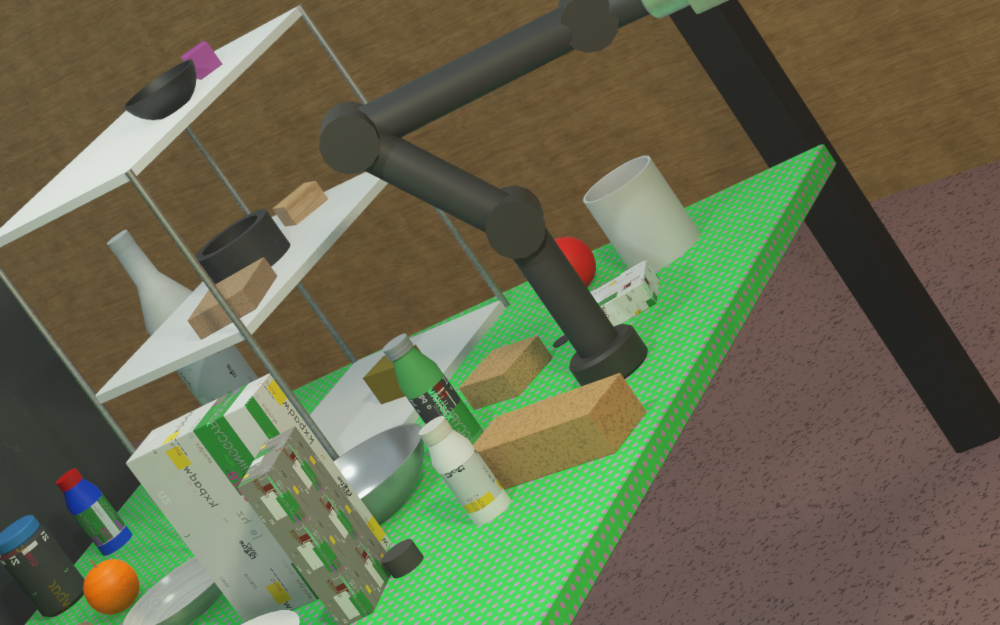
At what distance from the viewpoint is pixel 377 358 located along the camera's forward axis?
3.639 meters

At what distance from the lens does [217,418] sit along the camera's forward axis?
9.692 ft

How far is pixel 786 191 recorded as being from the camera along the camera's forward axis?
3270mm

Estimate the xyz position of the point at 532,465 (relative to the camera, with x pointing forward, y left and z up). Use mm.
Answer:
(2934, -32, -149)

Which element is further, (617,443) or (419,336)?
(419,336)

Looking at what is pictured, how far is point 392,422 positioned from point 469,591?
1.993 feet

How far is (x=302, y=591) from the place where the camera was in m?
3.027

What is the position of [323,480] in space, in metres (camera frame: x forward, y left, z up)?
(2.928, 0.172, -0.163)

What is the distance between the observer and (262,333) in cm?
749.1

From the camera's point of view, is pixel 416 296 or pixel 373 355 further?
pixel 416 296

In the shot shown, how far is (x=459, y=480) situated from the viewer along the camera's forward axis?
2.907 metres

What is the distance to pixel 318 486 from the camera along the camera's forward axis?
291.4 cm

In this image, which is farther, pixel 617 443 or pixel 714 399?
pixel 714 399

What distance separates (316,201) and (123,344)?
14.481 ft

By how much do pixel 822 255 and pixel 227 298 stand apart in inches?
114.32

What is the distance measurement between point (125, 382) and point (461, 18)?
3.218m

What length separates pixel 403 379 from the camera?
10.208 ft
